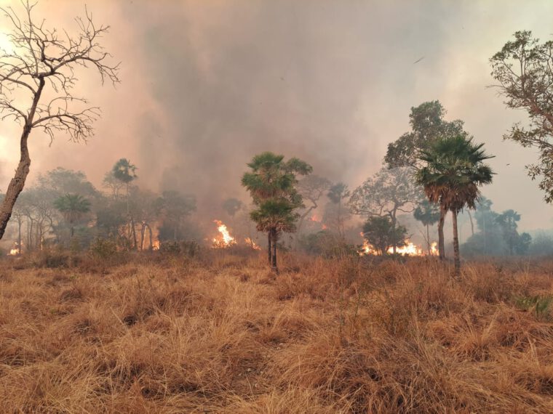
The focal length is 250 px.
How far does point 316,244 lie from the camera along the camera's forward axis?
33625mm

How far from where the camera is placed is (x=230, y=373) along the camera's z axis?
3.08m

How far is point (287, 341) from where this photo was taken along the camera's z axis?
406cm

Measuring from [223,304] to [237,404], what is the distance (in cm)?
348

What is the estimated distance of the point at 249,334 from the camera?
410 centimetres

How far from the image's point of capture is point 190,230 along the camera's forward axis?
62.9 metres

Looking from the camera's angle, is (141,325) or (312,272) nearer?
(141,325)

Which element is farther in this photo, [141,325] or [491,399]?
[141,325]

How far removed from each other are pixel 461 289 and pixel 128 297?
8276 mm

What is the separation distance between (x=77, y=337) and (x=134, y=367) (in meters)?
1.66

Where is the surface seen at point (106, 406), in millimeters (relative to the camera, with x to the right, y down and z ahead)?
(-1568, 1843, 2270)

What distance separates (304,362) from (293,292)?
426 centimetres

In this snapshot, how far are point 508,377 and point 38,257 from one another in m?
20.0

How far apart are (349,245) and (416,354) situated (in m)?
13.6

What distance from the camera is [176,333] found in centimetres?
392

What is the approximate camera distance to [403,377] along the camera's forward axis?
2439 mm

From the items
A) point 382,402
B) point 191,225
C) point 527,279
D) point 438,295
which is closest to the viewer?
point 382,402

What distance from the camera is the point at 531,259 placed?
27125 millimetres

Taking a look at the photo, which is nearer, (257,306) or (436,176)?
(257,306)

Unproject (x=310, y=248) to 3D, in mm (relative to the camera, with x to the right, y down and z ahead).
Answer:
(5120, 6222, 37219)

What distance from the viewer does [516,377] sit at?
106 inches

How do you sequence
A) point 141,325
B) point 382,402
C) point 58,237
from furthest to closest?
point 58,237 > point 141,325 > point 382,402

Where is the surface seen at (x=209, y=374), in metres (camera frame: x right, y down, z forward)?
(-0.81, 2.02, 2.97)
